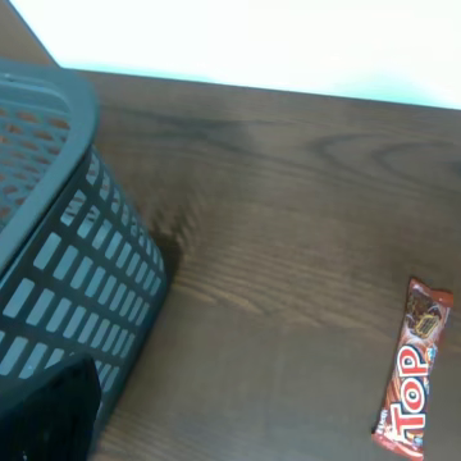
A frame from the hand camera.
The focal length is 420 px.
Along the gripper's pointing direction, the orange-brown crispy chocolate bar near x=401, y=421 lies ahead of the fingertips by 0.221 meters.
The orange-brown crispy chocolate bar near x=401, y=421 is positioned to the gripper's right.
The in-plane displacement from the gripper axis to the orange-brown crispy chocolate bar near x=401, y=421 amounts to 0.110 meters to the right and 0.285 meters down.
